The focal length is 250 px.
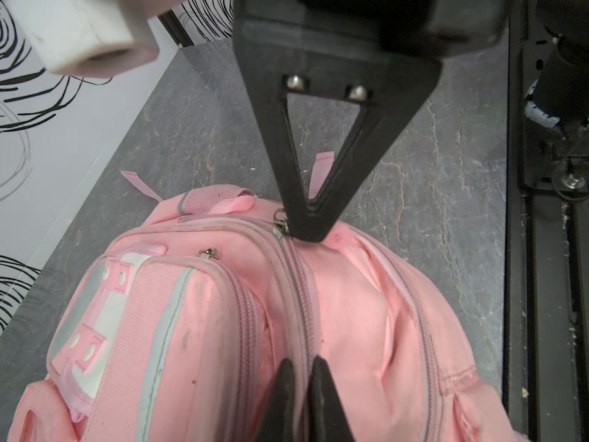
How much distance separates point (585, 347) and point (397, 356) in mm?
188

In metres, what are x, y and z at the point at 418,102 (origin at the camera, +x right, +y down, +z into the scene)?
(0.041, -0.036, 0.083)

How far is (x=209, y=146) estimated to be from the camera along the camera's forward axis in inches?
18.15

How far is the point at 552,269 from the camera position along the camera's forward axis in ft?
0.691

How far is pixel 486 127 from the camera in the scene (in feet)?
0.938

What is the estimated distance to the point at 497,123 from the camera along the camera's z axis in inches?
11.14

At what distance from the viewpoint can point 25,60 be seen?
19.04 inches

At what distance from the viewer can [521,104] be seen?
0.903 ft

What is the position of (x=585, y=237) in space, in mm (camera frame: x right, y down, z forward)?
(254, 13, 209)

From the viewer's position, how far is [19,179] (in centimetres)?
49.0

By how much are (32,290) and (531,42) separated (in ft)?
2.769

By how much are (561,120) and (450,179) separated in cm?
10.8

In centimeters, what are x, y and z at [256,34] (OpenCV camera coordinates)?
(-1.1, -5.0, 7.4)

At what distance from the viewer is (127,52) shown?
10.0 centimetres

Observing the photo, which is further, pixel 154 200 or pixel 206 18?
pixel 206 18

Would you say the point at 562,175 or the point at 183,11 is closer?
the point at 562,175

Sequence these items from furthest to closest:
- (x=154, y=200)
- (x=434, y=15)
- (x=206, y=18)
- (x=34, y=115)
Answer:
(x=206, y=18) → (x=34, y=115) → (x=154, y=200) → (x=434, y=15)

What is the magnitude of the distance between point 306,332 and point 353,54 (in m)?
0.088

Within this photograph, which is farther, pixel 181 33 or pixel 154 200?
pixel 181 33

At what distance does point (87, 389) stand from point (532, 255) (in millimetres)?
392

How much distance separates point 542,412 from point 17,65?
838 millimetres

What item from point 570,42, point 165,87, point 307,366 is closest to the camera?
point 307,366

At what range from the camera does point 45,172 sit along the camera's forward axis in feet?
1.701
